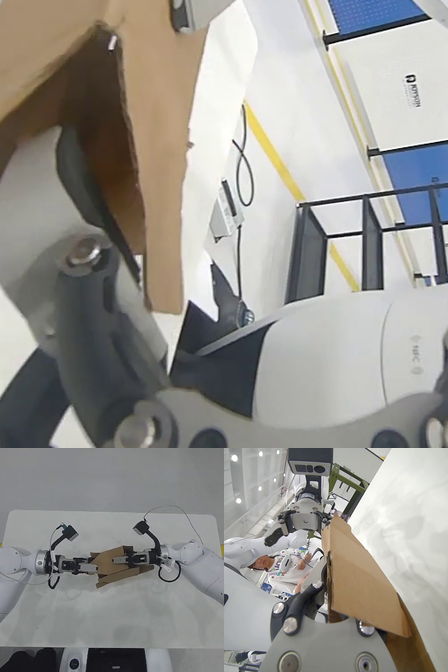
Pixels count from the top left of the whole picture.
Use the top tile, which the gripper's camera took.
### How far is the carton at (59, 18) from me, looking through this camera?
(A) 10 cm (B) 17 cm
A

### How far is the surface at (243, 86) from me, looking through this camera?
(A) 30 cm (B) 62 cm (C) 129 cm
B

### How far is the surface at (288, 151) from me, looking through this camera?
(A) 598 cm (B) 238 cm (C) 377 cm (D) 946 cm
B

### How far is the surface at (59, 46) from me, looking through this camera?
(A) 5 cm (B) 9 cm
B

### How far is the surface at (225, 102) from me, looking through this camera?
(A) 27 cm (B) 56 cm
B

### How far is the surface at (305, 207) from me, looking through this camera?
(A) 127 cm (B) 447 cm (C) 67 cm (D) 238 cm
D

